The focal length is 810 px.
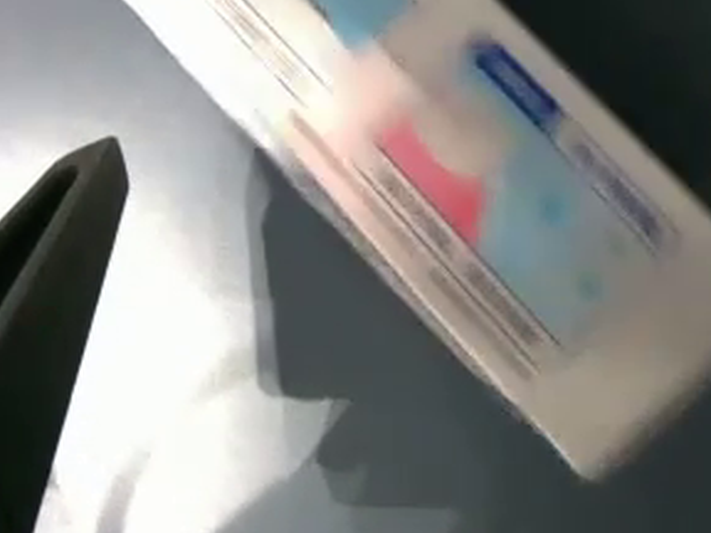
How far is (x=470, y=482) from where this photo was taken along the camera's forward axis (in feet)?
0.582

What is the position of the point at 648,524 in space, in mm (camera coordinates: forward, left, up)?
(176, -63, -55)

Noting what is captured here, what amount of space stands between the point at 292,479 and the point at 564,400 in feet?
0.241

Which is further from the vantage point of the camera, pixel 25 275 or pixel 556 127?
pixel 556 127

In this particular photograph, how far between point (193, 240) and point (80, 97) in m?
0.041

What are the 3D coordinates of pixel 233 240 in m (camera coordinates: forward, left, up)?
(0.177, 0.027, 0.006)

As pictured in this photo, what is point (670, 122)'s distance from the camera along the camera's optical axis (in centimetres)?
17.5

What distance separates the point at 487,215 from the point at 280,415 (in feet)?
0.245

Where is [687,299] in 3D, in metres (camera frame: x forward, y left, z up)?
(0.123, -0.051, -0.005)

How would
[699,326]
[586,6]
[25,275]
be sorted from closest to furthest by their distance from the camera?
[25,275]
[699,326]
[586,6]

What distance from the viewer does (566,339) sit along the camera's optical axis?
0.415 feet

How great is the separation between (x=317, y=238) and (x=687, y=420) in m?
0.089

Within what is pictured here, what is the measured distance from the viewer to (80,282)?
10.8cm

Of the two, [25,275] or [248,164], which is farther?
[248,164]

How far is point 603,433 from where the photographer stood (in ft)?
0.412

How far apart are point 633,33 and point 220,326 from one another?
0.368ft

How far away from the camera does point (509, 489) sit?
177mm

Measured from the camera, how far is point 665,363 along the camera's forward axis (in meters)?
0.124

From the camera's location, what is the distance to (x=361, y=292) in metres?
0.177

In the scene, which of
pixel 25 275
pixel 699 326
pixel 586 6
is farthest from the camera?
pixel 586 6

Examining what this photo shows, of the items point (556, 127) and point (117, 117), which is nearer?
point (556, 127)

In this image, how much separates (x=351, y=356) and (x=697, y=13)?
10.8 cm

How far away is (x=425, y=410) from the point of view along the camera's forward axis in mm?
177
